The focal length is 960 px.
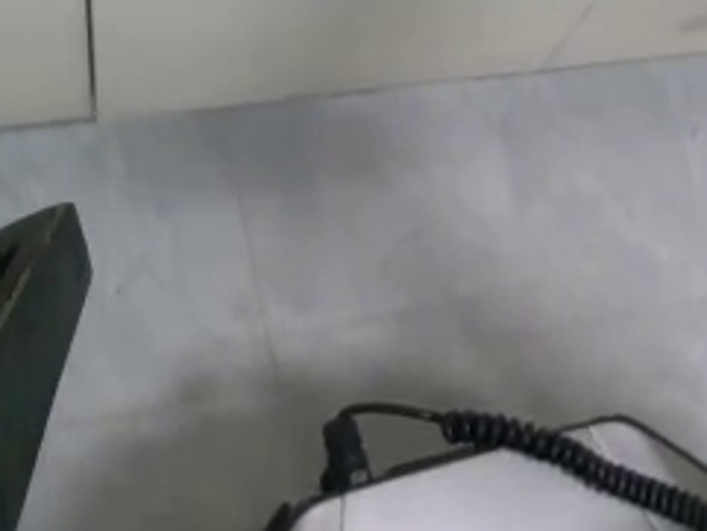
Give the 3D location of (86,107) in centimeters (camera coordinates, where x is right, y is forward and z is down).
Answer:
(-21.1, 76.5, -12.6)

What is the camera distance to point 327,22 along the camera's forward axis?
730 millimetres

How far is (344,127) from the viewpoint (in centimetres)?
93.9

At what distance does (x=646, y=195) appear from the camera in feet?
3.295

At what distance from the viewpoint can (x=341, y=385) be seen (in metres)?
0.869

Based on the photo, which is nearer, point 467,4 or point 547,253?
point 467,4

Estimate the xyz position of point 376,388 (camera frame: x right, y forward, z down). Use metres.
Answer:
(0.023, 0.876, 0.113)

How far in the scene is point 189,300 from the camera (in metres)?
0.860

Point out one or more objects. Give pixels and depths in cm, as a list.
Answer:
- grey floor (409,236): 92.7 cm

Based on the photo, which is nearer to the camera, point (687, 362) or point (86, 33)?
point (86, 33)

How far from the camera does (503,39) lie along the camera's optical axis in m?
0.827

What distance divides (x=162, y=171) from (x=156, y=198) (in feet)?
0.085

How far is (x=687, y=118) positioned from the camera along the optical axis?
3.423 ft

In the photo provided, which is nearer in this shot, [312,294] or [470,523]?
[470,523]

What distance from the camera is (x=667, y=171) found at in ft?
3.344

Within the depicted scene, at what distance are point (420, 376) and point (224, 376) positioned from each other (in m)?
0.181

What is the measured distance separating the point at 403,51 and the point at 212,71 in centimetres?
16.2

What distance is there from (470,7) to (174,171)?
31.0 cm
